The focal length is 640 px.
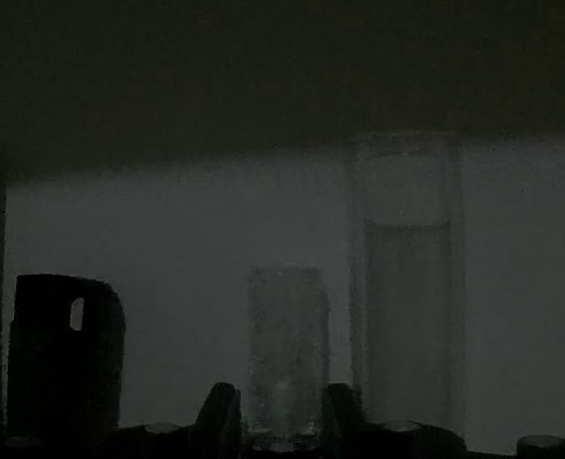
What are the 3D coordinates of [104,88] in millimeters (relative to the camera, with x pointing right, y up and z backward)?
(-58, 46, -201)

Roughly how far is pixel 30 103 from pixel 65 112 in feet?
0.049

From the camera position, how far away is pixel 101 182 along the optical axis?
0.199m

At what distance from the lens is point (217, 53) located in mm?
195

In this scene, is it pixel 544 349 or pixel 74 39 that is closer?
pixel 544 349

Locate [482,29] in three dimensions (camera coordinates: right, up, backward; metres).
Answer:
(0.059, 0.060, -0.180)

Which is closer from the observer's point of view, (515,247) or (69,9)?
(515,247)

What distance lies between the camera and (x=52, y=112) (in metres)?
0.204

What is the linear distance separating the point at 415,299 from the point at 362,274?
1.7 cm

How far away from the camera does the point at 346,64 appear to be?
0.187m

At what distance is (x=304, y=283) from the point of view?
0.484 feet

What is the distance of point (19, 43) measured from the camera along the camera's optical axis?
20.9cm

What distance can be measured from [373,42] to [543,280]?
0.086 metres

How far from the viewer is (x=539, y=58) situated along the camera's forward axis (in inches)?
6.91

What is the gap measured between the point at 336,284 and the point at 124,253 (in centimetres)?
6.6

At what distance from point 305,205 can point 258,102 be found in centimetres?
3.5

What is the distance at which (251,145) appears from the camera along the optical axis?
190 millimetres

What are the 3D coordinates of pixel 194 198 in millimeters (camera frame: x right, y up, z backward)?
(-26, 9, -193)

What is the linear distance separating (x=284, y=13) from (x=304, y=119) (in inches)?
1.40

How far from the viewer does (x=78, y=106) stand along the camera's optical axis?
0.203 metres
